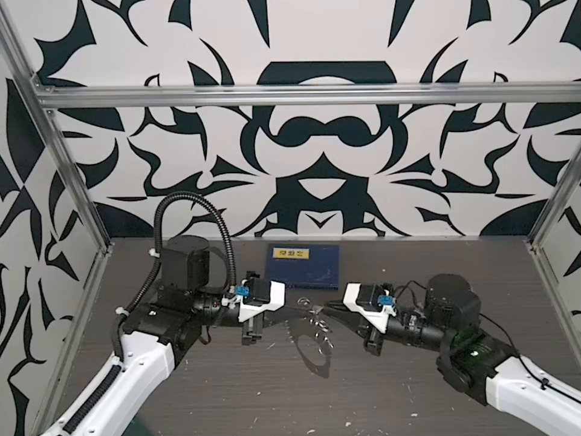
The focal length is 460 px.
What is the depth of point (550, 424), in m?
0.522
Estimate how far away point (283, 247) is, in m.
1.197
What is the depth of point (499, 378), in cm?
56.3
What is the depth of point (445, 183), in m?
1.149
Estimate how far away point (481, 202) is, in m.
1.200
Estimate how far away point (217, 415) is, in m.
0.947
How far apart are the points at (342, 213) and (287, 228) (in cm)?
15.7
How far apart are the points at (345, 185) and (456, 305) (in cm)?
63.3
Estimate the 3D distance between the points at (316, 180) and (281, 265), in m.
0.229
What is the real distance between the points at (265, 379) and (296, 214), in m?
0.465
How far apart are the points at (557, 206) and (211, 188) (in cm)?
87.6
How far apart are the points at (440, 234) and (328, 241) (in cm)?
31.3
